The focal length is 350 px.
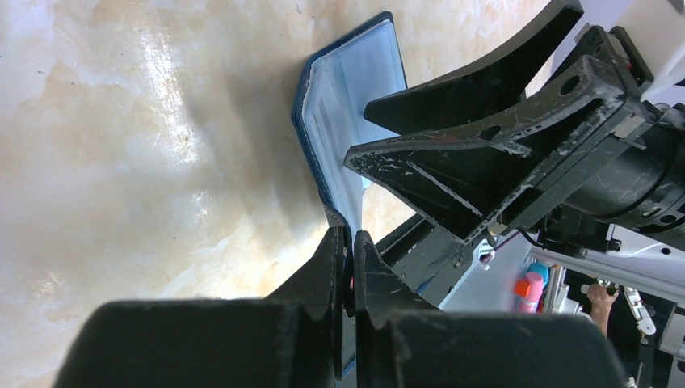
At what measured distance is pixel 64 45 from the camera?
0.380 feet

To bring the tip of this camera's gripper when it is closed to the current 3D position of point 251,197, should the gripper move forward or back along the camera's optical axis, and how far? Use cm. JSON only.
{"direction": "forward", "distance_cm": 3.9}

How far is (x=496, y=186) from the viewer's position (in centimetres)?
17.0

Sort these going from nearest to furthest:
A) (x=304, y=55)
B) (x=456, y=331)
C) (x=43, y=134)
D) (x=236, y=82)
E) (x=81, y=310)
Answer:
(x=456, y=331)
(x=43, y=134)
(x=81, y=310)
(x=236, y=82)
(x=304, y=55)

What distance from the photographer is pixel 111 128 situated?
0.431ft

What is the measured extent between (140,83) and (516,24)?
0.450 m

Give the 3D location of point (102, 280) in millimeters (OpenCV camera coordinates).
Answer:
(-100, 35, 141)

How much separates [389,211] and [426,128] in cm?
9.8

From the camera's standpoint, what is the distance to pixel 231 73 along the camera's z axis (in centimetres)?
16.3

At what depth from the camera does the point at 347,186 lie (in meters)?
0.203

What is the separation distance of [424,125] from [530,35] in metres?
0.074

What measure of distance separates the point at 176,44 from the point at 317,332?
5.58 inches

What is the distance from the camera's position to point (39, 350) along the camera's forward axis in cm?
13.0

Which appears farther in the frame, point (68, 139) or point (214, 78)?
point (214, 78)

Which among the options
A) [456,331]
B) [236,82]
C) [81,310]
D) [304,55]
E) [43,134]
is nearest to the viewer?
[456,331]

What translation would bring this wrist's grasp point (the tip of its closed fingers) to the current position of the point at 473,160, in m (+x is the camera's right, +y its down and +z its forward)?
(0.060, -0.035, 0.017)

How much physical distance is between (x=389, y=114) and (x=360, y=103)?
0.067 ft

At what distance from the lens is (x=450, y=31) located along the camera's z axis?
1.016ft

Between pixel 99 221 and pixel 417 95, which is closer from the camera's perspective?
pixel 99 221

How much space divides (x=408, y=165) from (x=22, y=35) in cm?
15.5

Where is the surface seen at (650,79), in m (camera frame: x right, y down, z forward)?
(0.112, -0.042, 0.128)

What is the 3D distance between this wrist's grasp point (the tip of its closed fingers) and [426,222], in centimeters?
23.5

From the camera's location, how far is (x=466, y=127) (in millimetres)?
158

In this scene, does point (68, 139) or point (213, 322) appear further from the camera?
point (68, 139)

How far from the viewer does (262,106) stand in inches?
7.10

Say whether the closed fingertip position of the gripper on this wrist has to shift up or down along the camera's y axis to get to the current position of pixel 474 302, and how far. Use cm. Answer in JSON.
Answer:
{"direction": "down", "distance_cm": 15.5}

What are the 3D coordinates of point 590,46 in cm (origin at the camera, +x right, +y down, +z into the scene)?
(10.5, -6.4, 14.9)
